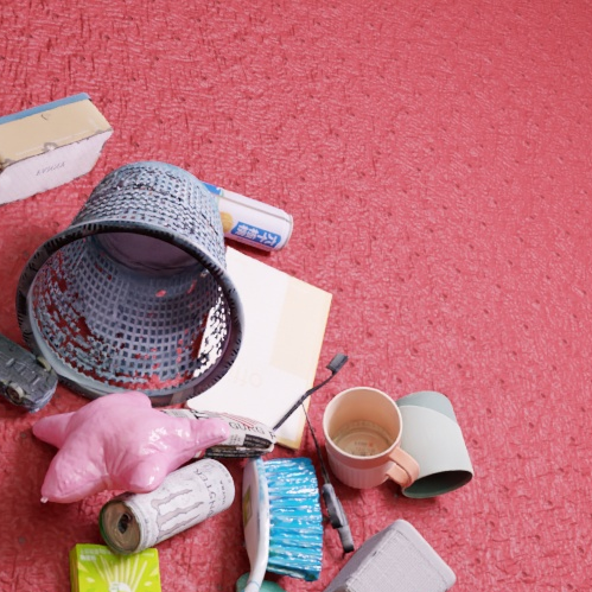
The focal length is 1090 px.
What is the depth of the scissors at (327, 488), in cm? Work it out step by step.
Opposite edges: (307, 416), (354, 551)
Real size across the view: about 15.6 cm
Apparent size = sqrt((354 - 307)^2 + (551 - 416)^2) = 143 px
Distance = focal length * real size / apparent size = 1090 * 15.6 / 143 = 118.9 cm
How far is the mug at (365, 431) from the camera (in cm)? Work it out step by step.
Opposite edges: (369, 387), (369, 488)
Real size across the view: about 11.1 cm
Apparent size = 488 - 387 = 101 px
Distance = focal length * real size / apparent size = 1090 * 11.1 / 101 = 119.8 cm
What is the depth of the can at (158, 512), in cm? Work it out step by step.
Opposite edges: (101, 536), (231, 475)
Real size across the view: about 14.1 cm
Apparent size = sqrt((231 - 101)^2 + (536 - 475)^2) = 144 px
Distance = focal length * real size / apparent size = 1090 * 14.1 / 144 = 106.7 cm
